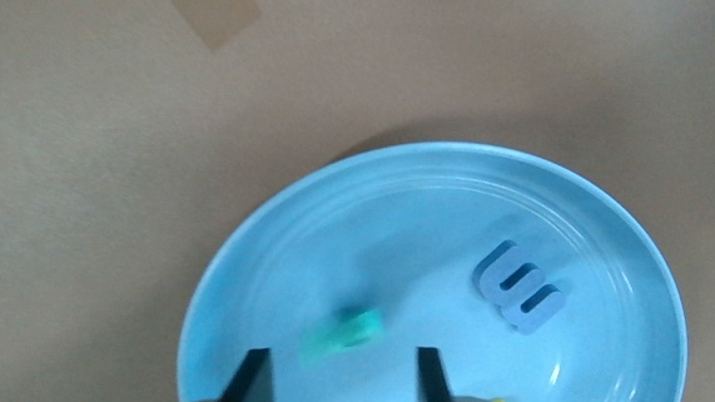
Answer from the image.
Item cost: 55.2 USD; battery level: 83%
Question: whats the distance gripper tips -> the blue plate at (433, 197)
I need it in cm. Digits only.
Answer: 7.1

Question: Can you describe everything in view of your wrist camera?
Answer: A round, light blue plate sits on a plain brownish surface. On it are a blue piece shaped like a letter and a blurry green object, with a bit of something yellow at the bottom edge. The two dark tips of my gripper show at the bottom of the view.

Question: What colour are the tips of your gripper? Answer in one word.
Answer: Black

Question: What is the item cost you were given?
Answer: The item cost is 55.2 USD.

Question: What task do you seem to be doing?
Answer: Picking or placing small objects on a plate

